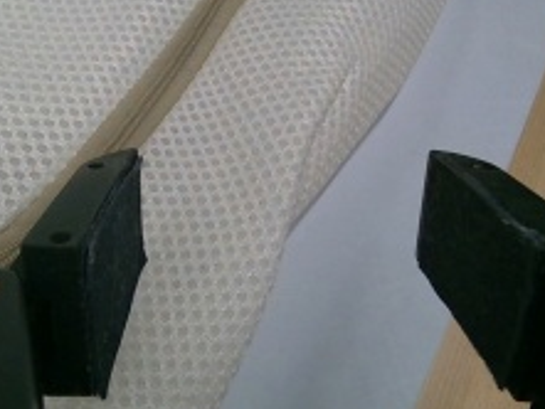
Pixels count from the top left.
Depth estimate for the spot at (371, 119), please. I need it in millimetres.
~201 mm
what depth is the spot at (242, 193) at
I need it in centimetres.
~16.3 cm
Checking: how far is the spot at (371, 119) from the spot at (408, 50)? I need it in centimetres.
~3.8 cm
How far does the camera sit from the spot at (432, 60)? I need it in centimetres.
~23.6 cm
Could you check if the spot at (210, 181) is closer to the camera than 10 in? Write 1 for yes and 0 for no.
1
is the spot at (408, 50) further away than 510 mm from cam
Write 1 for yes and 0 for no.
0
